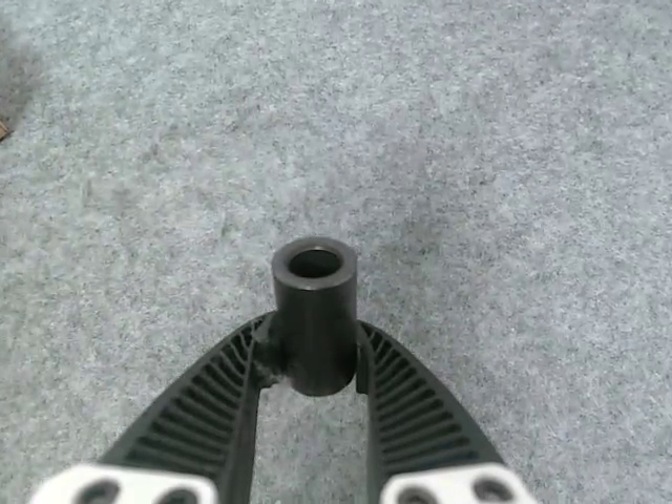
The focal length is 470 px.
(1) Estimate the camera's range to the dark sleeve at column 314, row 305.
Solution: 10.9 centimetres
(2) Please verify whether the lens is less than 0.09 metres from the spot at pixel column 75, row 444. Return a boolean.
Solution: False
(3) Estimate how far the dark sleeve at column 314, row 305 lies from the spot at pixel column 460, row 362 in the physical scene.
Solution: 14.8 centimetres
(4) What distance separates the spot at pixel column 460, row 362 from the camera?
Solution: 23.5 centimetres
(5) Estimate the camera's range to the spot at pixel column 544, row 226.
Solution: 26.3 centimetres
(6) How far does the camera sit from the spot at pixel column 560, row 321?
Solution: 24.3 centimetres
